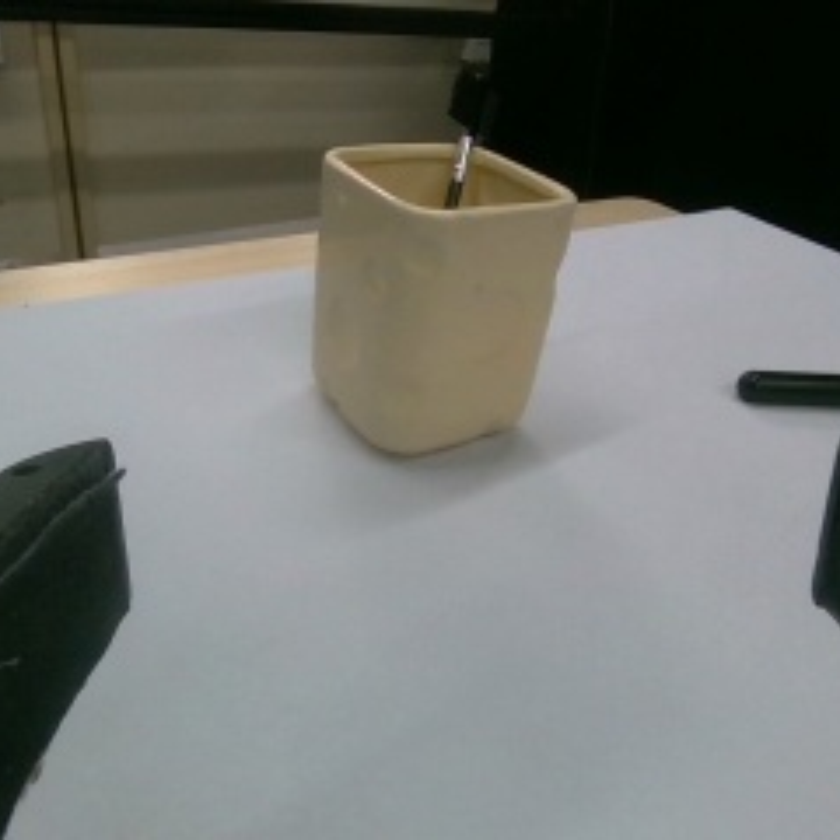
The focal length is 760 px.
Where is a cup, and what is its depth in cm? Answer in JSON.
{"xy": [435, 299], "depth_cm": 27.3}
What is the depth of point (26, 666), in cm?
7.0
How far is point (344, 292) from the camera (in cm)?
30.1
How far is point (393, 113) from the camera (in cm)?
173.1
